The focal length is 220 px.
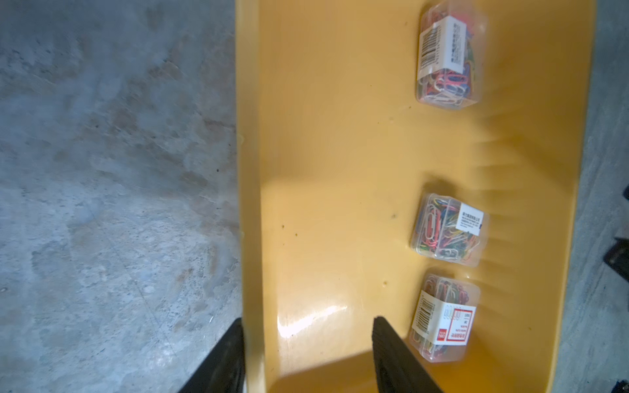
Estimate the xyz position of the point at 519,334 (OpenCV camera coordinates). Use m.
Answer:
(0.185, 0.111, 0.194)

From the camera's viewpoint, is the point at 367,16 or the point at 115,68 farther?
the point at 367,16

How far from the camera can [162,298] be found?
14.8 centimetres

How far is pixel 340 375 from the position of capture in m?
0.19

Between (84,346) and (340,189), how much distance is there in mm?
194

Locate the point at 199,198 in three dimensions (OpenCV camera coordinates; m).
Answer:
(-0.076, -0.002, 0.150)

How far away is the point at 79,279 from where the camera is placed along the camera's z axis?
0.13 m

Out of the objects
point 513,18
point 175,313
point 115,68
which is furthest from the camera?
point 513,18

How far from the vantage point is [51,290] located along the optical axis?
13.0 centimetres

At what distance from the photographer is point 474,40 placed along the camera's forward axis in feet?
0.61

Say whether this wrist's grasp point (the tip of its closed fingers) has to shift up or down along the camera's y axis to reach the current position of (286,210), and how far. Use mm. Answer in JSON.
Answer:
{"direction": "up", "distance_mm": 44}

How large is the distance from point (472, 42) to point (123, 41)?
0.840ft

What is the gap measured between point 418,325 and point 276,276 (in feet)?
0.46

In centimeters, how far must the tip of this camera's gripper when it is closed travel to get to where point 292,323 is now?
8.9

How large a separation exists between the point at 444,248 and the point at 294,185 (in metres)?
0.14

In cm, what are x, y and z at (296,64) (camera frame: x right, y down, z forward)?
(-1.0, -9.1, 15.7)

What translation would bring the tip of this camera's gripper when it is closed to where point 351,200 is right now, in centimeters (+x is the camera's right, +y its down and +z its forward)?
(3.3, -5.0, 8.2)

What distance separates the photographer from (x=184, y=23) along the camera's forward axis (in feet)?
0.46

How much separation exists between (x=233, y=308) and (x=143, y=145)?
0.394ft

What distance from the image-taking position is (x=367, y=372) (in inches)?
7.79

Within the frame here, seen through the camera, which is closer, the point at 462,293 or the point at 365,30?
the point at 365,30

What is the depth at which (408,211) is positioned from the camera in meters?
0.20

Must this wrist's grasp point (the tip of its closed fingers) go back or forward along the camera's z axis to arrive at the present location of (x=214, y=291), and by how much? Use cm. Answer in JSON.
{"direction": "forward", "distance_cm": 6.3}

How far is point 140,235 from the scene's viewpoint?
0.14m

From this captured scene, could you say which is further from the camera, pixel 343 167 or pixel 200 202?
pixel 343 167

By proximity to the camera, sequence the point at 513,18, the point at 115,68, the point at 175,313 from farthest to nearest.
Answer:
the point at 513,18 > the point at 175,313 > the point at 115,68

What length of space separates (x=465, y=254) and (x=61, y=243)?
29.9 cm
